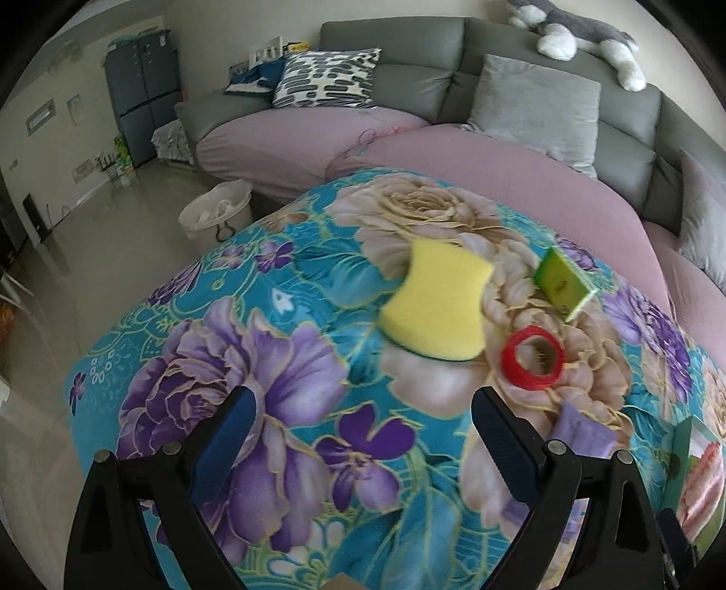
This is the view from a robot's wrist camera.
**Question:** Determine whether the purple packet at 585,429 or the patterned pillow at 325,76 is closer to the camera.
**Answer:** purple packet

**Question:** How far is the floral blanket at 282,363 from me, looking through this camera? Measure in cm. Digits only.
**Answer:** 20.3

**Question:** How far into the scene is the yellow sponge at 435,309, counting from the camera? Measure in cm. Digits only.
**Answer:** 19.4

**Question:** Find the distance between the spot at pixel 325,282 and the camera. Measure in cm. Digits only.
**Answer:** 24.5

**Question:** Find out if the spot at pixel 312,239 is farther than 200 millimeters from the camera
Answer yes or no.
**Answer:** yes

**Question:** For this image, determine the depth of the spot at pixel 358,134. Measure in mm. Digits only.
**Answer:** 590

